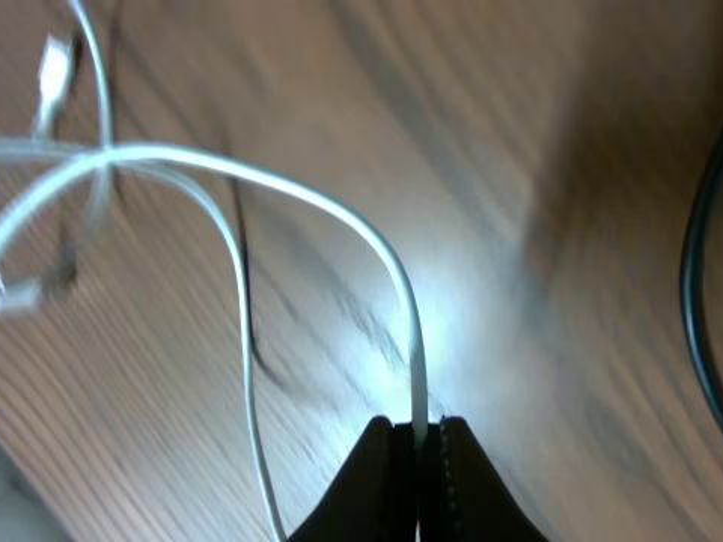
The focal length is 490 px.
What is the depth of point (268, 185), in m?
0.17
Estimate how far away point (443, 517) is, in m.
0.07
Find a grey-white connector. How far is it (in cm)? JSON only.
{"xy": [56, 74], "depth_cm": 18.9}
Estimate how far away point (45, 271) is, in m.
0.21
